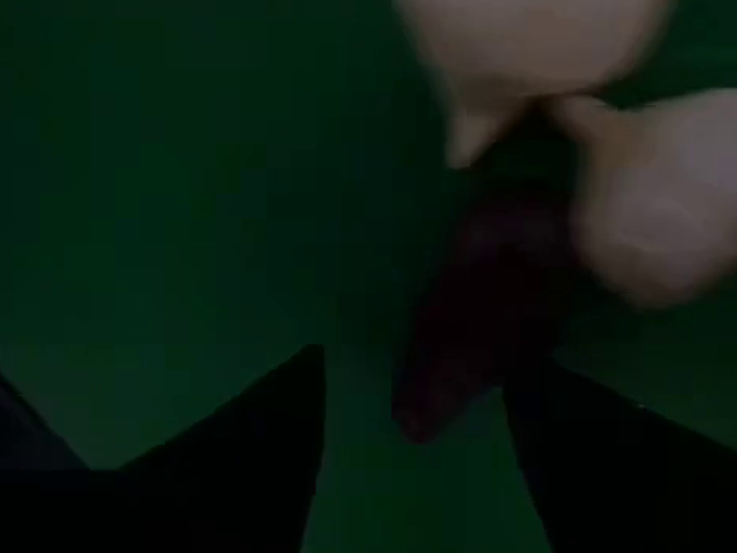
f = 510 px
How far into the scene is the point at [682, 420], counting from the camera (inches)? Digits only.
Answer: 4.2
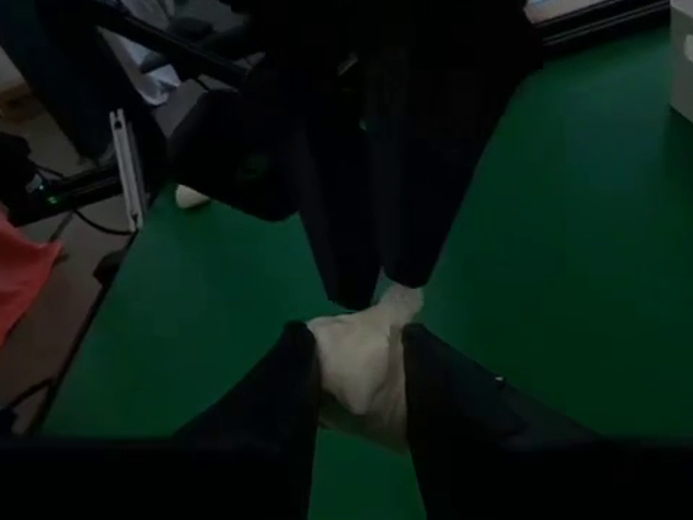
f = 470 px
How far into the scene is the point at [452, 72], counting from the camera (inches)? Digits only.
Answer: 4.2
